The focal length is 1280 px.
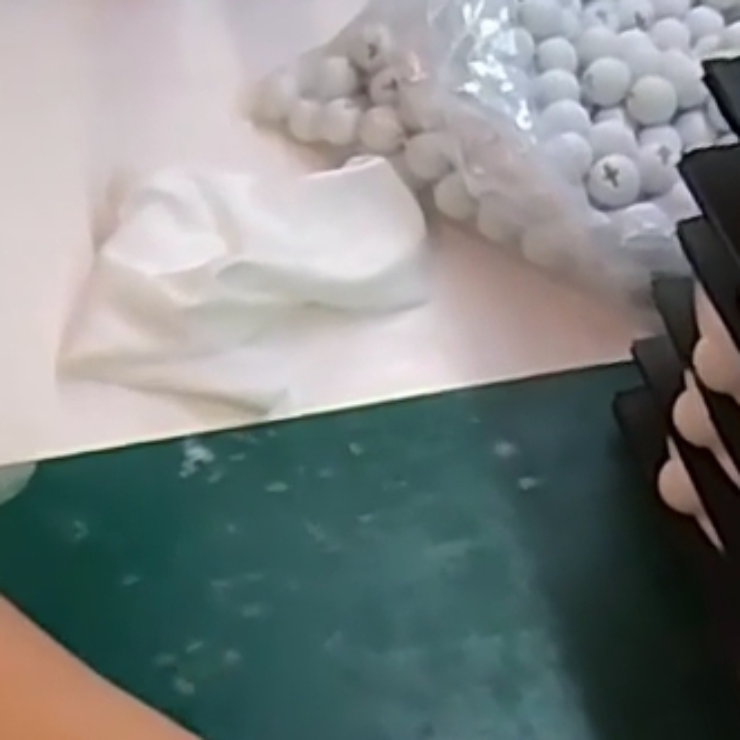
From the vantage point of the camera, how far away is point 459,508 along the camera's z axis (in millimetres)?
369

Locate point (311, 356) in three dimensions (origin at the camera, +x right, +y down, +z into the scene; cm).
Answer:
(-1.8, -0.5, 39.3)

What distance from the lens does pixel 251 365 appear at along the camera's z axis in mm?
385

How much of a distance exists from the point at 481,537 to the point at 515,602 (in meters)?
0.021

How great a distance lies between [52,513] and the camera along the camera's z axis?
0.359m

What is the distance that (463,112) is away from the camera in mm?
400

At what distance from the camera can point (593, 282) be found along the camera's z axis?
403 mm

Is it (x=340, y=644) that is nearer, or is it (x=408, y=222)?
(x=340, y=644)

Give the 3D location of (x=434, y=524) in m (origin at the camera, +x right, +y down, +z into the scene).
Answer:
(0.018, 0.043, 0.365)

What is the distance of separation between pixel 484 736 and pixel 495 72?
0.201m

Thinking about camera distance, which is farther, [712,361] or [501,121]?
[501,121]

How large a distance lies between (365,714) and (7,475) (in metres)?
0.118

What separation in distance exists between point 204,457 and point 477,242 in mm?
120

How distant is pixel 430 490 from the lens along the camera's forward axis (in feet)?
1.222

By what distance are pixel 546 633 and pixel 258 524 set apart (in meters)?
0.083

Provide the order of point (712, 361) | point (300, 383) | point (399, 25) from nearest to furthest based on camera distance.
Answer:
point (712, 361) < point (300, 383) < point (399, 25)

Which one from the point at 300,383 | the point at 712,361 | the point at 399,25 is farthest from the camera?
the point at 399,25

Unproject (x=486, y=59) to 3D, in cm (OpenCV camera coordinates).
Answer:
(3.8, -10.1, 40.7)

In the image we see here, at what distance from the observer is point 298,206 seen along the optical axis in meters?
0.403

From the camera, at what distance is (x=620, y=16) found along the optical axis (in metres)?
0.474

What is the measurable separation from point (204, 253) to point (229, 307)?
21 mm

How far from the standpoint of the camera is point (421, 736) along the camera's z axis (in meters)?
0.330
